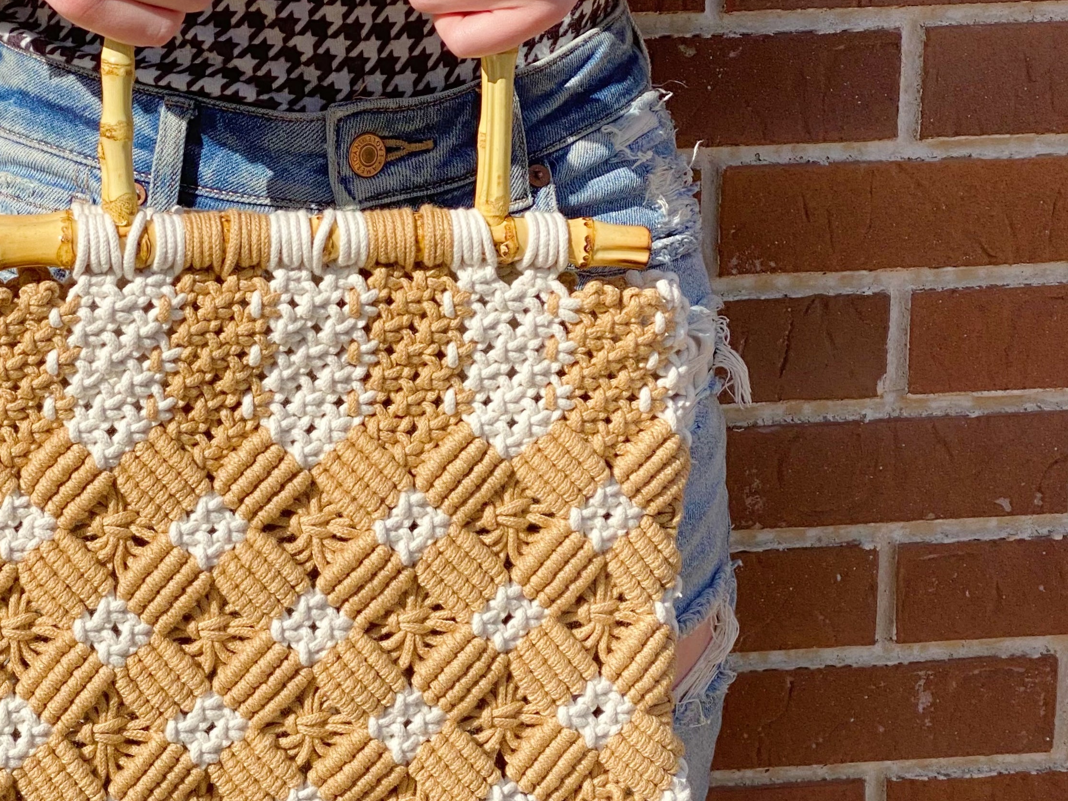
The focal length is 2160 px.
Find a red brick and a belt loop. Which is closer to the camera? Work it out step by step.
Red brick: at (890, 711), depth ~ 126.8 cm
Belt loop: at (169, 154), depth ~ 87.1 cm
Compare the depths: 87.1 < 126.8
Closer to the camera: belt loop
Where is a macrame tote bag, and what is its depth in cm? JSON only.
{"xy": [296, 559], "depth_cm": 86.2}
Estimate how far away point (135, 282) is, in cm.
82.4
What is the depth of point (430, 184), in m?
0.893
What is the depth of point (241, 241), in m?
0.829
